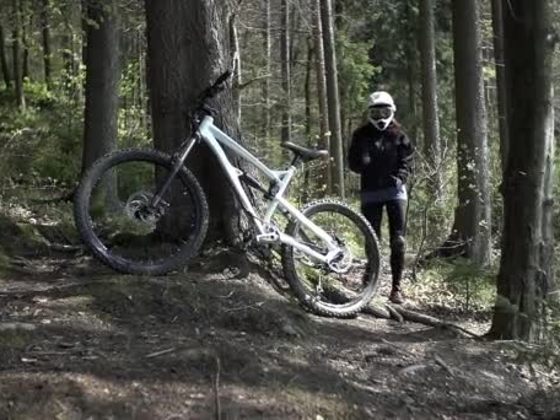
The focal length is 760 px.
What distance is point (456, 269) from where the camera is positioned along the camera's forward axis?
7.85 metres

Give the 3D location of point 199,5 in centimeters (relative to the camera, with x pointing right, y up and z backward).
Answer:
(-61, 156, -584)

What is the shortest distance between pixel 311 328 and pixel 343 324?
1.81 ft

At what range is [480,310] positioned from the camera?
8.01m

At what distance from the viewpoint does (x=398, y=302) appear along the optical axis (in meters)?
7.12

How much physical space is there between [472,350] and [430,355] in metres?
0.53

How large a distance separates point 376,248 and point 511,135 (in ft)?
4.56

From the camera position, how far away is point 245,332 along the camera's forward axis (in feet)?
15.8

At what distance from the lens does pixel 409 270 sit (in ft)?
31.1

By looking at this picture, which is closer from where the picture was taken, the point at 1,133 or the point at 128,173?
the point at 128,173

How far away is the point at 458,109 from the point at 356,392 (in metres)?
9.60

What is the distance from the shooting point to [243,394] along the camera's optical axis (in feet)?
11.8

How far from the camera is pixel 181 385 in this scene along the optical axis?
3584 mm

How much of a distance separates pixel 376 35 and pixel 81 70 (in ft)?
40.7

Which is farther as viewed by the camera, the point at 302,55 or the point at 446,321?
the point at 302,55

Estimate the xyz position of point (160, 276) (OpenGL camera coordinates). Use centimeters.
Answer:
(-82, -46, -526)

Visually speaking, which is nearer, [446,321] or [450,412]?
[450,412]

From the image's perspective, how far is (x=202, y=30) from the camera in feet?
19.2

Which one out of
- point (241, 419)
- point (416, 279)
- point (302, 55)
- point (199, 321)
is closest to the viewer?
point (241, 419)

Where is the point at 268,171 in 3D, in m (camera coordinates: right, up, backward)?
(-0.09, 0.29, -5.76)

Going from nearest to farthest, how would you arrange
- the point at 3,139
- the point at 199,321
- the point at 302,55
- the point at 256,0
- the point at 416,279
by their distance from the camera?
1. the point at 199,321
2. the point at 416,279
3. the point at 3,139
4. the point at 256,0
5. the point at 302,55

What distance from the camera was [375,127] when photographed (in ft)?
23.1

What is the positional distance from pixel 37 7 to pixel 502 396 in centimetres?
864
